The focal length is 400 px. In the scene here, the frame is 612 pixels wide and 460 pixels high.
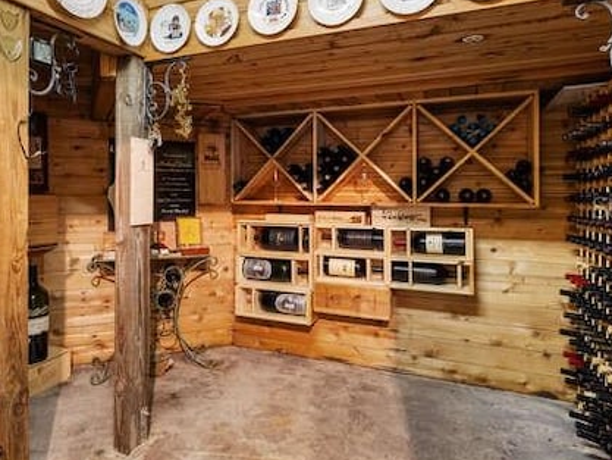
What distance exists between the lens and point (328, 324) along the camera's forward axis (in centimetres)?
343

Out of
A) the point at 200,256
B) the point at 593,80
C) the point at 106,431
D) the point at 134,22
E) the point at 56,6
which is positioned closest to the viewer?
the point at 56,6

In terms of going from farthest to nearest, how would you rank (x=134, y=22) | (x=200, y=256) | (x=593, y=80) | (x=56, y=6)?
(x=200, y=256), (x=593, y=80), (x=134, y=22), (x=56, y=6)

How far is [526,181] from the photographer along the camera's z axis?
9.61 ft

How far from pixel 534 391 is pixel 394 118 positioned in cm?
218

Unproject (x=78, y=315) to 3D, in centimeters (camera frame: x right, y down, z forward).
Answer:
(-177, 66, 293)

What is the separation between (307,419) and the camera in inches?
98.1

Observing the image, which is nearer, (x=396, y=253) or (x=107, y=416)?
(x=107, y=416)

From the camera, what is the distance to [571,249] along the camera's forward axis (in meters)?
2.98

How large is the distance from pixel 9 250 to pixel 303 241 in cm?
227

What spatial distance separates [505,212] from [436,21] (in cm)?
183

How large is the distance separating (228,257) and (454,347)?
195 centimetres

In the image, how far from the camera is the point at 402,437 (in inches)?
94.3

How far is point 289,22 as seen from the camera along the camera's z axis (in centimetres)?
171

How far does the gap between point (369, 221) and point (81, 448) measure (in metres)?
2.42

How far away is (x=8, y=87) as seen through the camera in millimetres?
1297

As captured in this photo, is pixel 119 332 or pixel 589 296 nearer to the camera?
pixel 119 332

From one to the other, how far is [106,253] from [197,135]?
4.12ft

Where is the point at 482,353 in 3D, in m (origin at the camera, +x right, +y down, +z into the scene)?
(1.24, 0.88, 3.15)

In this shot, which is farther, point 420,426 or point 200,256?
point 200,256

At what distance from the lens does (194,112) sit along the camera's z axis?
3250 mm

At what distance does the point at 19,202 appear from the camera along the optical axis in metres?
1.37

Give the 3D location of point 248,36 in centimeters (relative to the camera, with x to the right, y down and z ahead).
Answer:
(-27, -90, 178)
